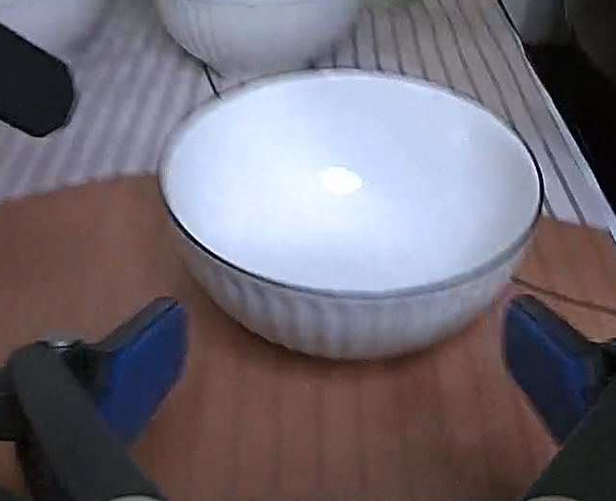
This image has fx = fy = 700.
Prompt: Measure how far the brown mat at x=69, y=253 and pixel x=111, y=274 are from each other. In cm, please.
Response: Approx. 2.3 centimeters.

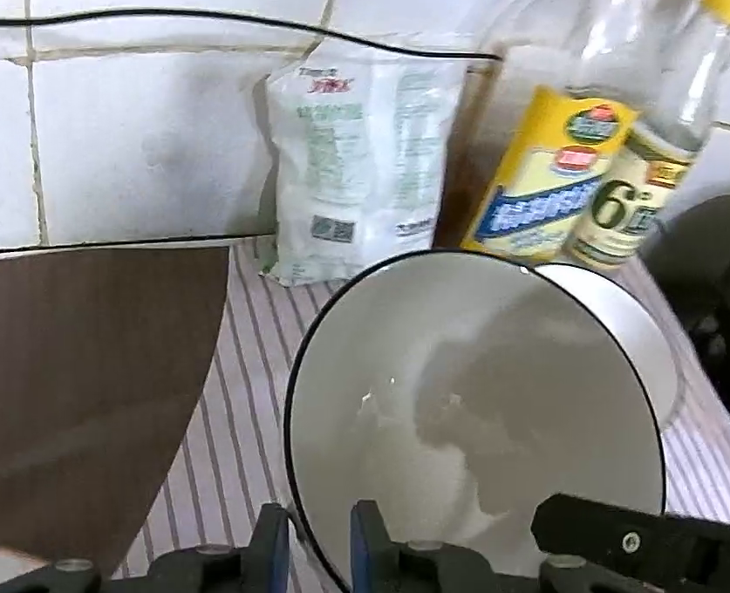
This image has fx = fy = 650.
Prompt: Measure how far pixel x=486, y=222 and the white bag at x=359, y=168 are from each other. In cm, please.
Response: Approx. 8.4 centimeters.

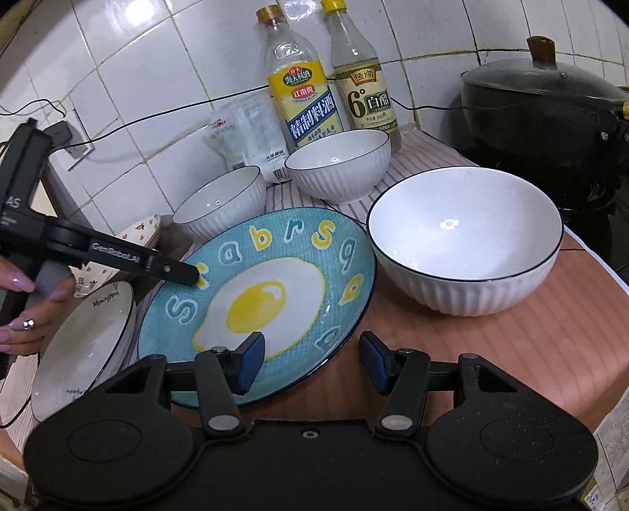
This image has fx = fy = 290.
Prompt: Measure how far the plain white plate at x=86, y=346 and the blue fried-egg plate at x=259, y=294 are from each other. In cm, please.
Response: Approx. 24.3 centimeters.

